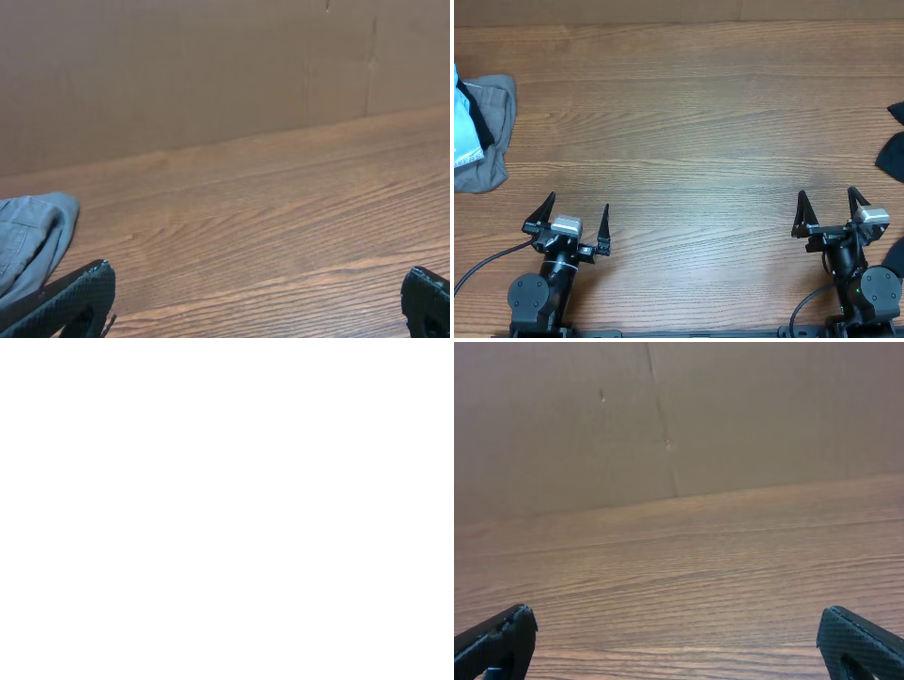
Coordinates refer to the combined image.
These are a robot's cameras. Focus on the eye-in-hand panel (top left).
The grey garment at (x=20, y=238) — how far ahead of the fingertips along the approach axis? The grey garment at (x=20, y=238) is 7.7 in ahead.
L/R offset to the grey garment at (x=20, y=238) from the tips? Best guess: 10.4 in left.
